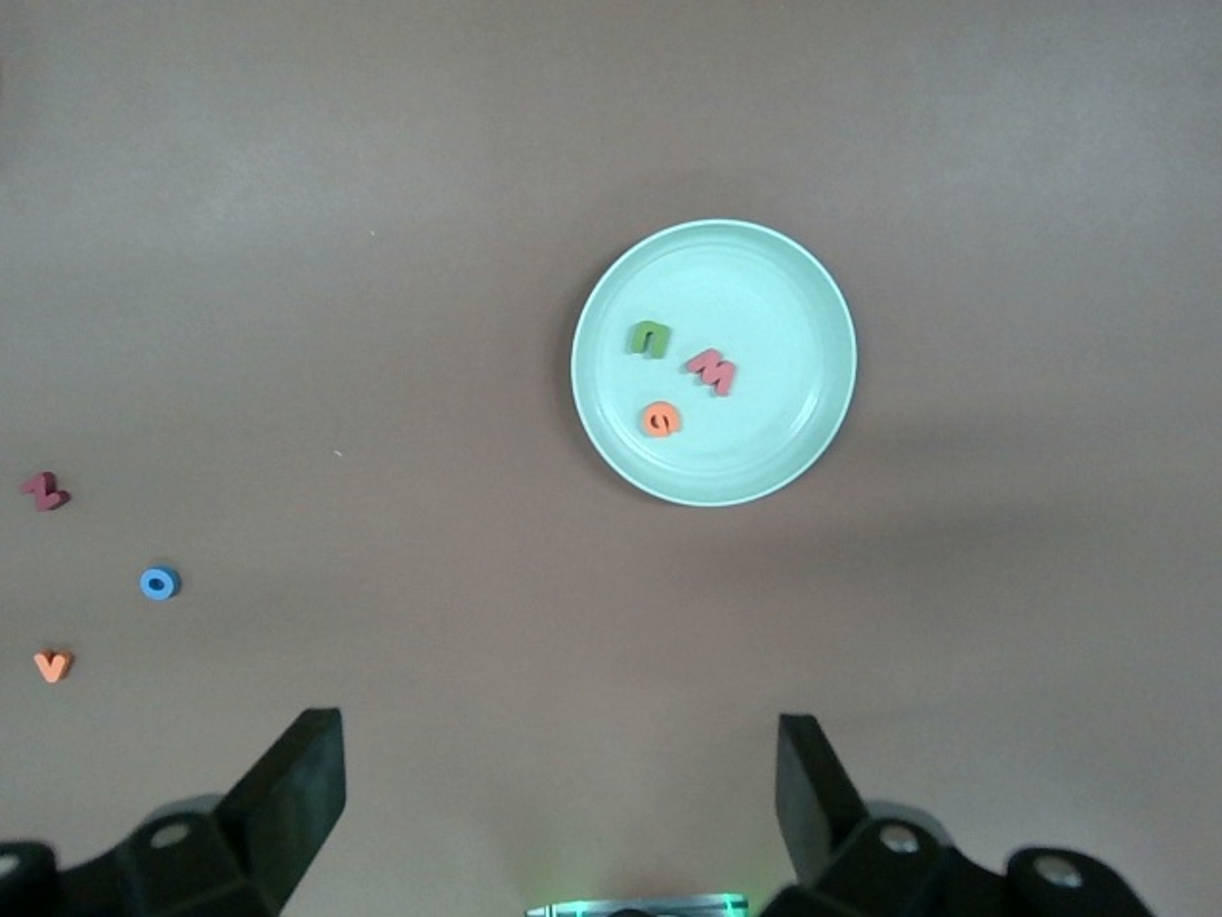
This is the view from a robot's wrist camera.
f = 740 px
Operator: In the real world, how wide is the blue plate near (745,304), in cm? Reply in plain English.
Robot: The blue plate near (745,304) is approximately 19.7 cm in width.
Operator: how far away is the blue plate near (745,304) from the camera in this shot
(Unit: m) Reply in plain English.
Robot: Along the camera's viewing axis, the blue plate near (745,304) is 0.520 m out.
